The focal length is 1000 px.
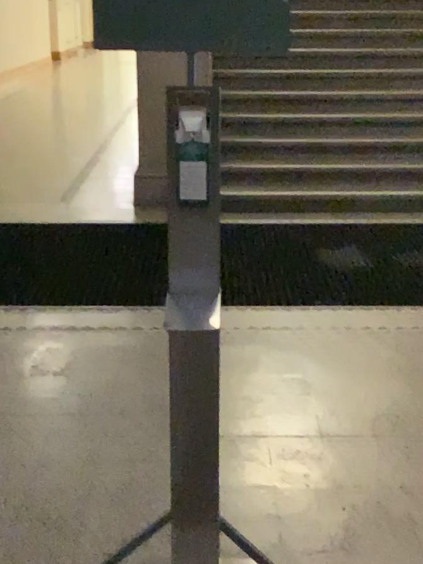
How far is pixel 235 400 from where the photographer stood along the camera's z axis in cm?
401

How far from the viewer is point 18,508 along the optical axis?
3.15 m

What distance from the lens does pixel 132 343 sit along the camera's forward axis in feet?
15.2

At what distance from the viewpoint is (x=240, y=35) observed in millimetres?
2492

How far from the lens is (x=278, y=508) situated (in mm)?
3157

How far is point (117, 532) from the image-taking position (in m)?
3.02

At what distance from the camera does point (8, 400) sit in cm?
400

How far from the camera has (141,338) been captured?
4704mm
